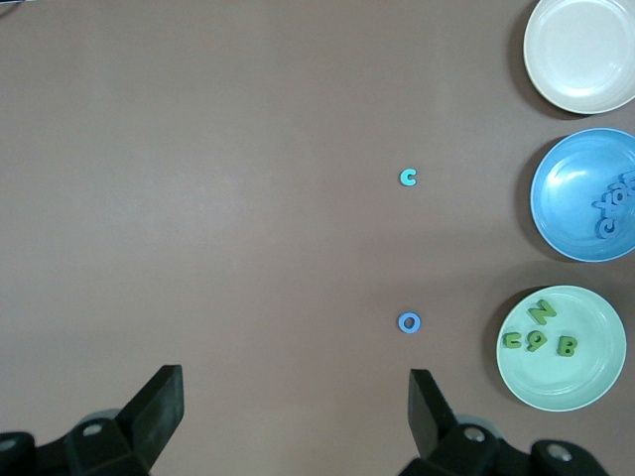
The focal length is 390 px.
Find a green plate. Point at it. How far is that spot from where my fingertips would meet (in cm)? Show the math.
Where the fingertips would meet: pixel (296, 387), depth ≈ 16.4 cm
Green plate: pixel (561, 347), depth ≈ 59.4 cm
Ahead = object depth − fingertip depth = 59.4 − 16.4 = 43.0 cm
Right of the fingertips ≈ 38.5 cm
Down from the fingertips ≈ 10.2 cm
Straight-line distance = √(ahead² + right² + down²) = √(43.0² + 38.5² + 10.2²) = 58.6 cm
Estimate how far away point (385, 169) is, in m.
0.586
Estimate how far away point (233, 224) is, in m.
0.592
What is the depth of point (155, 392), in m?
0.127
